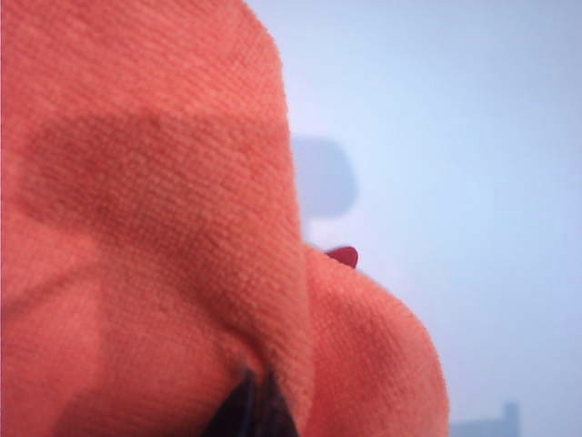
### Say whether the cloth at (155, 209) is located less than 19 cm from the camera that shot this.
yep

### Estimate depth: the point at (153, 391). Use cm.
It's about 9.7 cm away.

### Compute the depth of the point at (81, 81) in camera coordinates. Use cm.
8.3 cm, roughly.

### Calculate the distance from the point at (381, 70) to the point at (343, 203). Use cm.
Straight line: 4.8 cm.

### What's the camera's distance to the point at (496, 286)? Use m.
It's about 0.142 m away.

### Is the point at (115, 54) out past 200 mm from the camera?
nope

